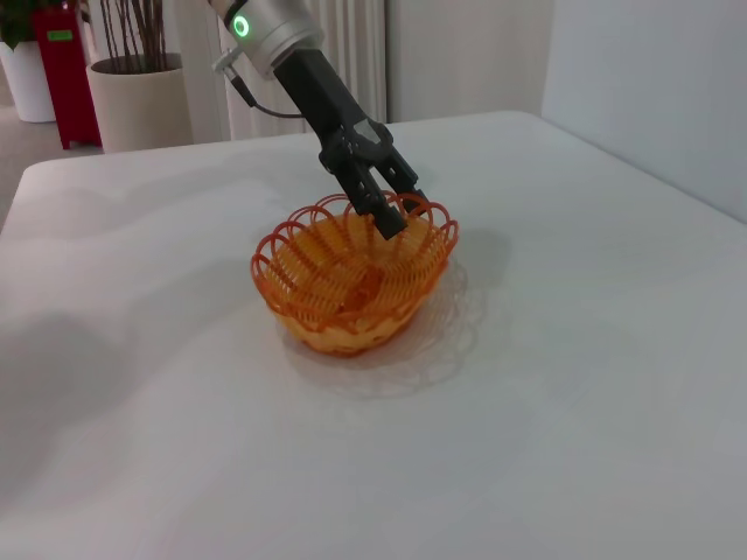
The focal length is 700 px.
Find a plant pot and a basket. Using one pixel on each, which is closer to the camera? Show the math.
Plant pot: pixel (21, 63), depth ≈ 273.8 cm
Basket: pixel (346, 288), depth ≈ 48.1 cm
Compare the depths: 48.1 < 273.8
Answer: basket
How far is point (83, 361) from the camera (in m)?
0.441
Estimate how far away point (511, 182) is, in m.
0.696
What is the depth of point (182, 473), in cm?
35.3
